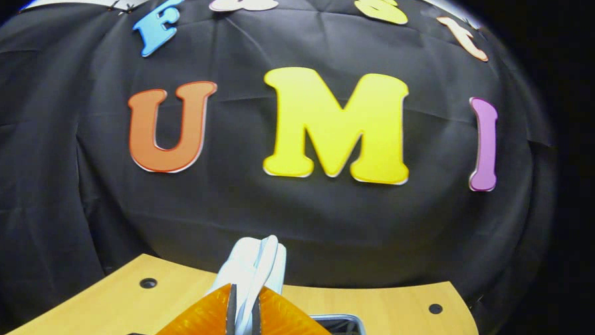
What distance is pixel (165, 53) from the camera at, in metres? Just the number. 0.474
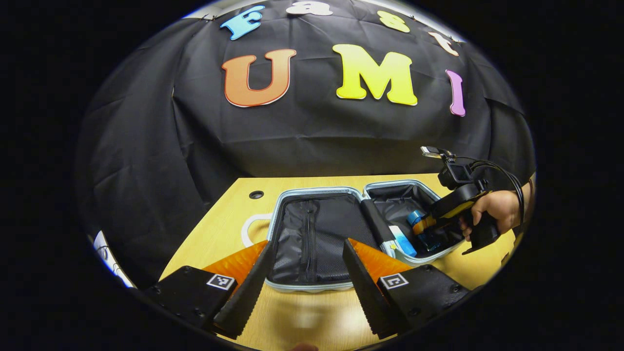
What distance is pixel (393, 109) from the camera at, in metres? Just the number. 0.464
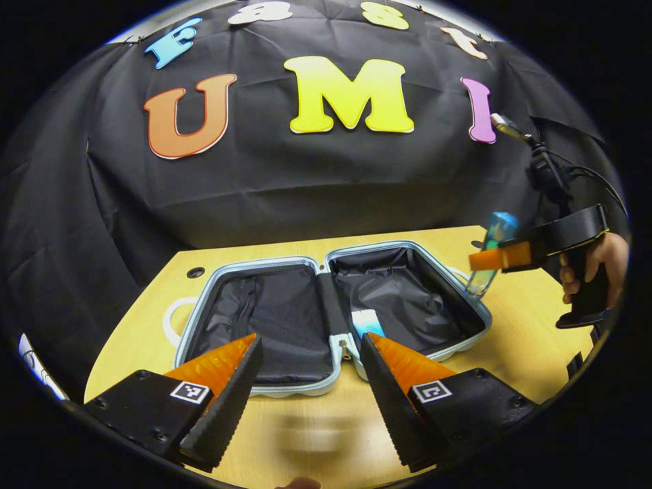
What distance is pixel (208, 377) from the camera at, in metres? Just the number. 0.075
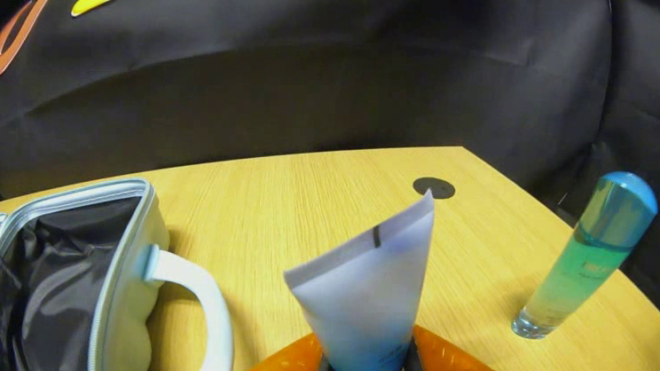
What distance is pixel (373, 171) from the camera at, in metres? Just the number. 0.362
